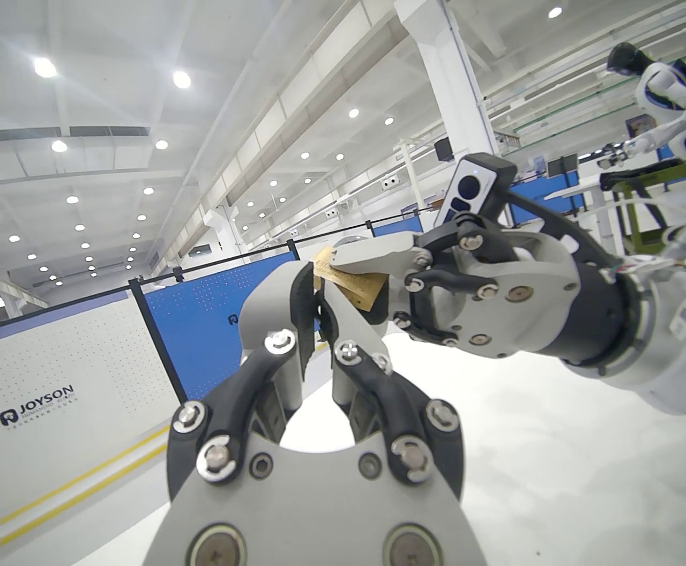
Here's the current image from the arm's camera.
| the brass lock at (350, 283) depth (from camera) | 0.16m. |
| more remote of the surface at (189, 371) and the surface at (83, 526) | The surface at (189, 371). |
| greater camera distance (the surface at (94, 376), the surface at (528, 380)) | The surface at (94, 376). |
